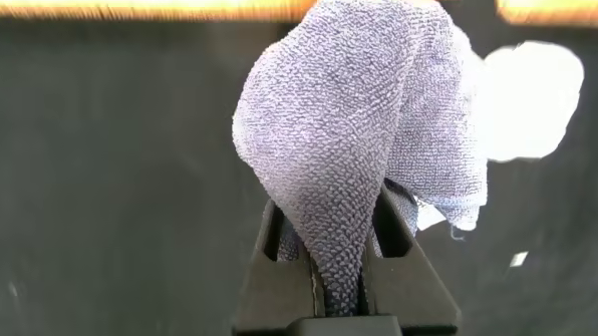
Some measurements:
1. I'd like the distance from the camera to the surface at (355,134).
2.9 inches
2. I'd like the distance from the camera to the surface at (216,8).
9.6 inches
3. I'd like the distance from the camera to the surface at (514,332).
14.5 inches
4. I'd like the distance from the camera to the surface at (534,81).
11.9 inches
